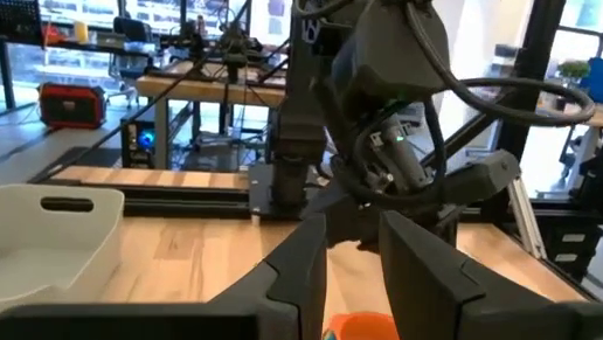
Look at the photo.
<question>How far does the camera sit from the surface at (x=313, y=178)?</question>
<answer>Roughly 26.4 in from the viewpoint.</answer>
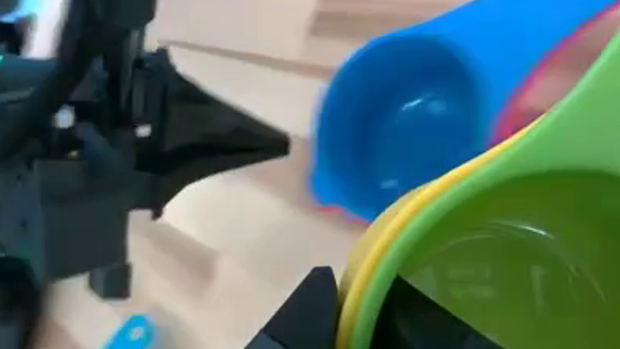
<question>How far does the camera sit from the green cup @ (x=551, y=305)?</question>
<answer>Roughly 4.7 in from the viewpoint.</answer>
